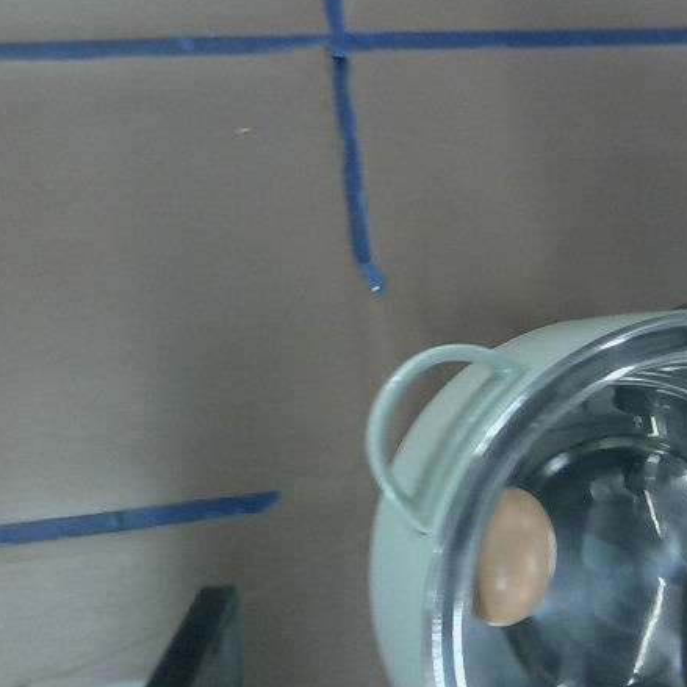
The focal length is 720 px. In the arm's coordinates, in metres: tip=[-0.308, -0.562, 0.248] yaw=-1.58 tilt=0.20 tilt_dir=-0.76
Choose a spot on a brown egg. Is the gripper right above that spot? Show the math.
Brown egg: at (517, 551)
Spot straight below the gripper: (362, 465)
Gap right in the picture ≈ 0.063 m
Gap up in the picture ≈ -0.031 m
Picture right, in the arm's axes = (cos(yaw), sin(yaw)) = (cos(-1.58), sin(-1.58)) = (-0.009, -1.000)
Picture up, in the arm's axes = (-sin(yaw), cos(yaw)) = (1.000, -0.009)
Move = gap right · picture right + gap up · picture up = 0.063 · (-0.009, -1.000) + (-0.031) · (1.000, -0.009) = (-0.032, -0.063) m
Goal = tip + move = (-0.308, -0.562) + (-0.032, -0.063) = (-0.340, -0.625) m
Length of the move = √((-0.032)² + (-0.063)²) = 0.071 m
Lined up (within 0.02 m)? 0.071 ≥ 0.02, so no
